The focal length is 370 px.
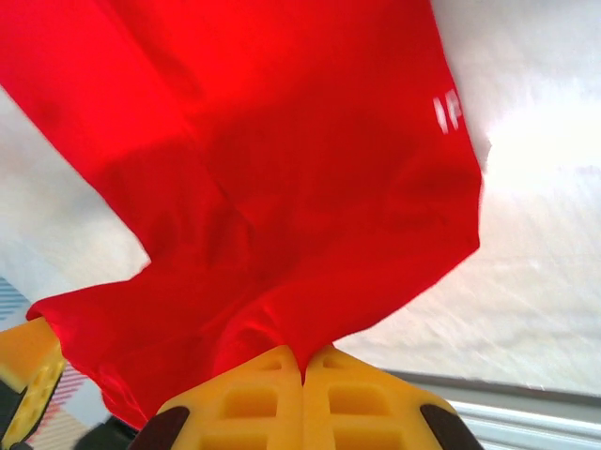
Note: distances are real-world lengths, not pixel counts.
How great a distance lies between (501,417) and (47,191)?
0.370 m

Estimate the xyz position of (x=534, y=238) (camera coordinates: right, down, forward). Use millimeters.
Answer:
(94, 5, 144)

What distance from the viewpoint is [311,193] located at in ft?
0.534

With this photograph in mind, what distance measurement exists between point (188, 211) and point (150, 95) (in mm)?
67

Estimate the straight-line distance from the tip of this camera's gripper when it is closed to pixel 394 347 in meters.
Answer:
0.154

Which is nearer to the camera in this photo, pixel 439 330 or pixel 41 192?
pixel 439 330

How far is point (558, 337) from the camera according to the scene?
0.169 m

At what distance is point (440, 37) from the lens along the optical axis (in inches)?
4.52

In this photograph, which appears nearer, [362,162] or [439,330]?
[362,162]

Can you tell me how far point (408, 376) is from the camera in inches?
9.61

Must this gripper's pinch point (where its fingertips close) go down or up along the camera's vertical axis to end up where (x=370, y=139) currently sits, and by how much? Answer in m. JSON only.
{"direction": "up", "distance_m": 0.068}

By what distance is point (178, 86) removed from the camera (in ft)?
0.532

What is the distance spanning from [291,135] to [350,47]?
0.043 metres

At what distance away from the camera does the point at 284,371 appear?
0.249 ft

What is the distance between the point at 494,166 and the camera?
133 mm

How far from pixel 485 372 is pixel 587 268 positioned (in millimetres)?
93

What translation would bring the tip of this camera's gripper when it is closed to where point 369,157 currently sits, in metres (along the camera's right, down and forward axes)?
(0.027, -0.061, 0.050)

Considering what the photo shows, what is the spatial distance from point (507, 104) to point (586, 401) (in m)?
0.170

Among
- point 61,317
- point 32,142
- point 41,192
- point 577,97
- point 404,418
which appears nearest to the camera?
point 404,418

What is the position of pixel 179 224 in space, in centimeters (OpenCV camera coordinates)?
(-7.1, -0.1, 22.5)

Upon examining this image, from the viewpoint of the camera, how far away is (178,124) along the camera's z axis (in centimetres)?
17.8

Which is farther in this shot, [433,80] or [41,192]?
[41,192]

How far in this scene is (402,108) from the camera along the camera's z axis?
127 mm

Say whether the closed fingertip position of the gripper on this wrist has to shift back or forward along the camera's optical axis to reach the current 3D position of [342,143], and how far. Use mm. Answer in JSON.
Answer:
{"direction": "forward", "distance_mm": 51}

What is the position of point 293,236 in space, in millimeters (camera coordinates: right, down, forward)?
(-1, 5, 178)

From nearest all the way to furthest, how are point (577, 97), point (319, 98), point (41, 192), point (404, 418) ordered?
point (404, 418), point (577, 97), point (319, 98), point (41, 192)

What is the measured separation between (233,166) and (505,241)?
0.124 m
